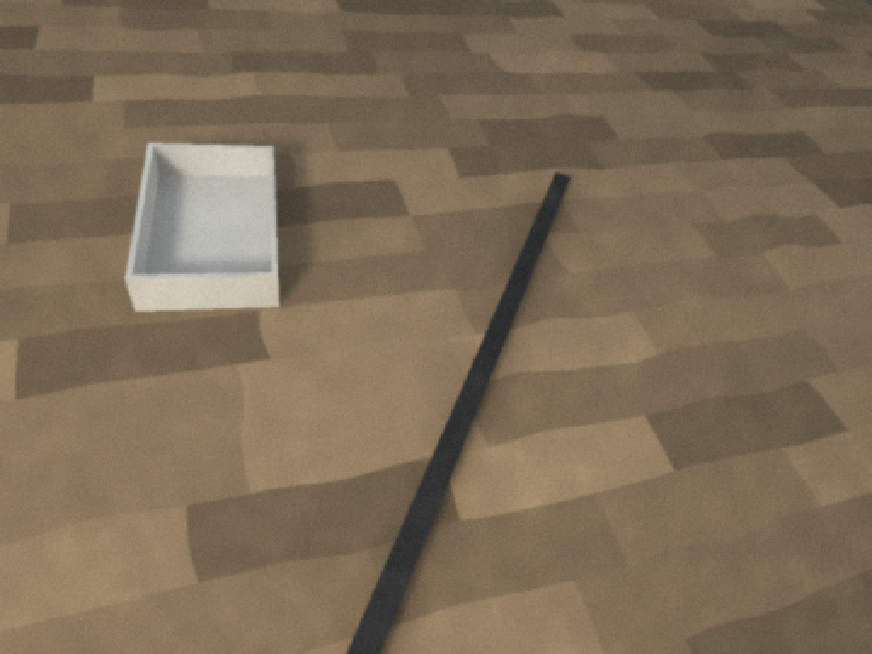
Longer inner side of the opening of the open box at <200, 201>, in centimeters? 8.5
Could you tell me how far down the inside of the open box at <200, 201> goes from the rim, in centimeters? 1.7
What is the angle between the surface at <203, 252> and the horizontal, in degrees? 0
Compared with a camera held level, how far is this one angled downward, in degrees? 49
